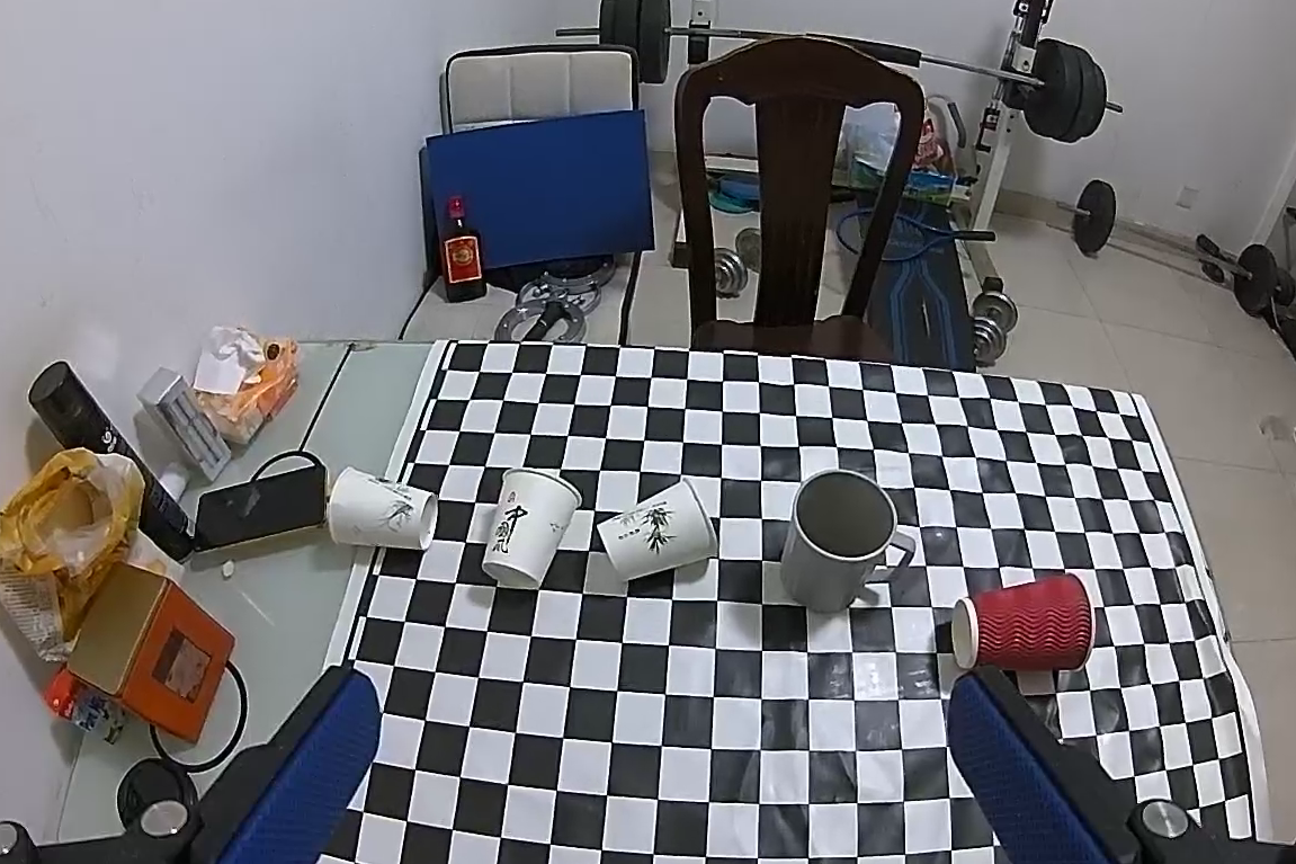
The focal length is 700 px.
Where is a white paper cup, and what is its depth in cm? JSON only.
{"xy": [527, 526], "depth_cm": 57.3}
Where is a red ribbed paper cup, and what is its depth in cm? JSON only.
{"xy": [1026, 620], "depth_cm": 49.8}
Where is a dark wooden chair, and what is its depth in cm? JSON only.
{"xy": [796, 202], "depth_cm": 111.3}
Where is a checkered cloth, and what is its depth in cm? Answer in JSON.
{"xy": [711, 775], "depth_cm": 50.1}
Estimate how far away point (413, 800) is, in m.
0.482
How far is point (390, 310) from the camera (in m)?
1.189
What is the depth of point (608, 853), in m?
0.462
